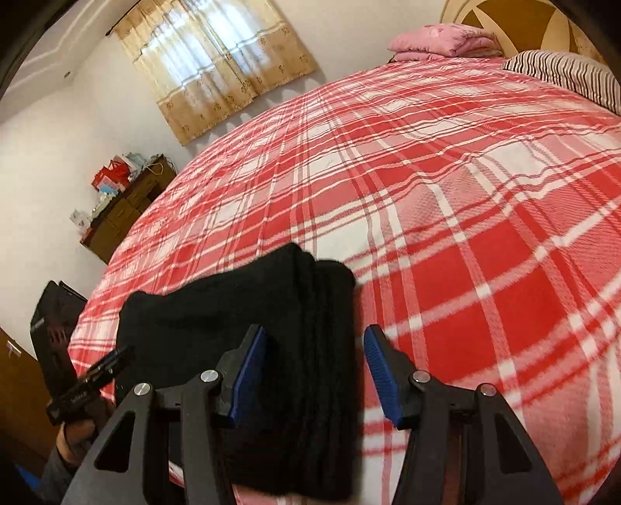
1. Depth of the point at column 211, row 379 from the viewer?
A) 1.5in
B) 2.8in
B) 2.8in
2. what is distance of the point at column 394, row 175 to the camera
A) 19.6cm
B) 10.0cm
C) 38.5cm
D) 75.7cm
A) 19.6cm
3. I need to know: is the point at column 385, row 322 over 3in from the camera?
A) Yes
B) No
A) Yes
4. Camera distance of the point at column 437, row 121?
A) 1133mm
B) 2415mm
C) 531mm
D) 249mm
D) 249mm
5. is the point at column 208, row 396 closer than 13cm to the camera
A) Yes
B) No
A) Yes
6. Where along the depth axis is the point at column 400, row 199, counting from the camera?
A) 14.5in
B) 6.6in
B) 6.6in
